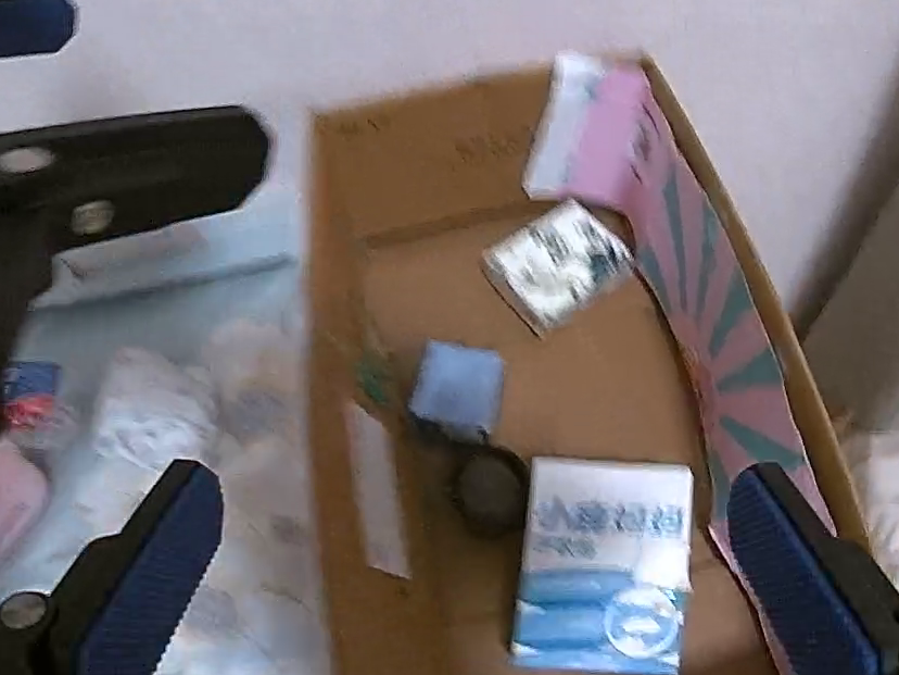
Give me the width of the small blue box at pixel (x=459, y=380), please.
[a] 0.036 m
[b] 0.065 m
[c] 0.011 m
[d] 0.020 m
a
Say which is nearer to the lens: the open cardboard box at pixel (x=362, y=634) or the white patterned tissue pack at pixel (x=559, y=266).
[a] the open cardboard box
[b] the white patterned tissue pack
a
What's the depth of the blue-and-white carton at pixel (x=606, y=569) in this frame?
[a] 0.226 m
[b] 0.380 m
a
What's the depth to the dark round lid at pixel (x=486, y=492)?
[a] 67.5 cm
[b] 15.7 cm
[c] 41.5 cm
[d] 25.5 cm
d
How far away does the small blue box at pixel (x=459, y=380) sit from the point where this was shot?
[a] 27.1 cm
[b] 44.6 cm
a
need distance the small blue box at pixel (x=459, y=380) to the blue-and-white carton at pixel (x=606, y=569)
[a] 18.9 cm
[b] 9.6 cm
b
